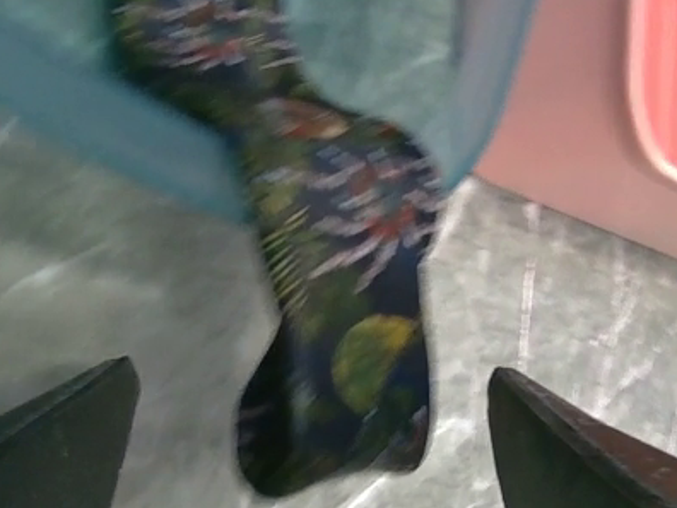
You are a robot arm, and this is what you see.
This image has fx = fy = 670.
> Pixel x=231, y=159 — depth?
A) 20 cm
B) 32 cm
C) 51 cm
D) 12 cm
D
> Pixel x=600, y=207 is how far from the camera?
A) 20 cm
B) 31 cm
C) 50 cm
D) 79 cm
B
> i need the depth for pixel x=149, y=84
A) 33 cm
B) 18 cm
B
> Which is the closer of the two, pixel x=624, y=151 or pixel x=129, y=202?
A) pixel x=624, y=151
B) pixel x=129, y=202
B
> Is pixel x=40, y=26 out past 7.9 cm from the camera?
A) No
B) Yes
B
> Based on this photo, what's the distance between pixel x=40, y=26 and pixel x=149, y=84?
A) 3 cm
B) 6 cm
A
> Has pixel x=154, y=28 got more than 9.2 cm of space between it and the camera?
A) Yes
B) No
A
